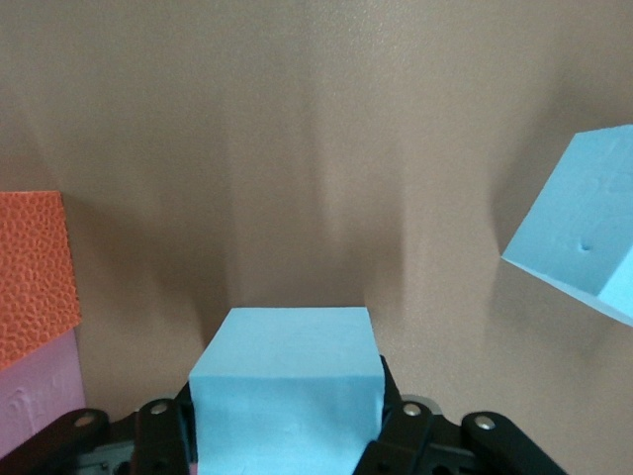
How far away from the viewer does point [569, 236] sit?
5.4 in
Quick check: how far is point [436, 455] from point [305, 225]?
3.9 in
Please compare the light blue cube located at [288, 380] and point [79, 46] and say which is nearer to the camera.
the light blue cube located at [288, 380]
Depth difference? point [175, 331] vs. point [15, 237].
1.5 in
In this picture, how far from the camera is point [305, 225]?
6.5 in
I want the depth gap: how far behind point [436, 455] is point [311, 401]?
0.8 in
